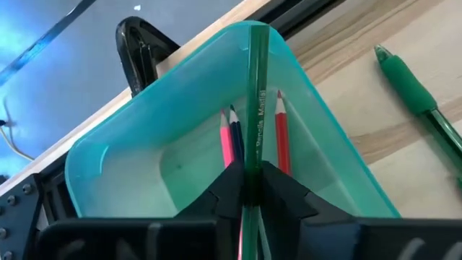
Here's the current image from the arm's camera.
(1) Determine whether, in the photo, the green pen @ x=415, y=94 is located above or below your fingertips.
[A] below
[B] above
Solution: [B] above
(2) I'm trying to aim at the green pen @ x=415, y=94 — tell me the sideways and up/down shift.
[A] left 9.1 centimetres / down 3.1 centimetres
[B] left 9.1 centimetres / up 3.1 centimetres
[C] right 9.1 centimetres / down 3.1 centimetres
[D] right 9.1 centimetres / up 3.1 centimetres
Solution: [D] right 9.1 centimetres / up 3.1 centimetres
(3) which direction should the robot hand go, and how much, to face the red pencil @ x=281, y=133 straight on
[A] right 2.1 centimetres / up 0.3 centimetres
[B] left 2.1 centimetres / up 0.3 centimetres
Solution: [A] right 2.1 centimetres / up 0.3 centimetres
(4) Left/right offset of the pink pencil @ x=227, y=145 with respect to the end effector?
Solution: left 1.4 centimetres
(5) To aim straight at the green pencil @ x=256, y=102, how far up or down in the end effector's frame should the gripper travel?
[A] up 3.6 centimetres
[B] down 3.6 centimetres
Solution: [A] up 3.6 centimetres
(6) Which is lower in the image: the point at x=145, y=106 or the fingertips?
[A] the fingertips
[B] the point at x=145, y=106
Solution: [A] the fingertips
